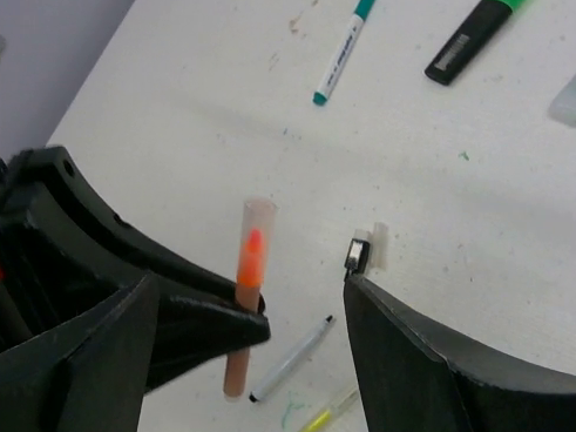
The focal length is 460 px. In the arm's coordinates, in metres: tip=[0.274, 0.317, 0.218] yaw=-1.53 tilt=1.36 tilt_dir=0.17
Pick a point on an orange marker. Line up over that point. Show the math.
Orange marker: at (257, 249)
Going straight down, the gripper lands at: (405, 351)
Gap right in the picture ≈ -0.017 m
Gap up in the picture ≈ 0.021 m
Picture right, in the arm's axes = (cos(yaw), sin(yaw)) = (cos(-1.53), sin(-1.53)) = (0.041, -0.999)
Picture up, in the arm's axes = (-sin(yaw), cos(yaw)) = (0.999, 0.041)
Move = gap right × picture right + gap up × picture up = -0.017 × (0.041, -0.999) + 0.021 × (0.999, 0.041) = (0.020, 0.018) m
Target = tip + move = (0.274, 0.317) + (0.020, 0.018) = (0.294, 0.335) m
Length of the move = √(0.020² + 0.018²) = 0.027 m
Lined up before moving (within 0.02 m)? 0.027 ≥ 0.02, so no
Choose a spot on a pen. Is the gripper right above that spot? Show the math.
Pen: at (298, 352)
Going straight down, the gripper lands at: (405, 351)
Gap right in the picture ≈ -0.077 m
Gap up in the picture ≈ 0.004 m
Picture right, in the arm's axes = (cos(yaw), sin(yaw)) = (cos(-1.53), sin(-1.53)) = (0.041, -0.999)
Picture up, in the arm's axes = (-sin(yaw), cos(yaw)) = (0.999, 0.041)
Move = gap right × picture right + gap up × picture up = -0.077 × (0.041, -0.999) + 0.004 × (0.999, 0.041) = (0.001, 0.077) m
Target = tip + move = (0.274, 0.317) + (0.001, 0.077) = (0.275, 0.394) m
Length of the move = √(0.001² + 0.077²) = 0.077 m
Lined up (within 0.02 m)? 0.077 ≥ 0.02, so no
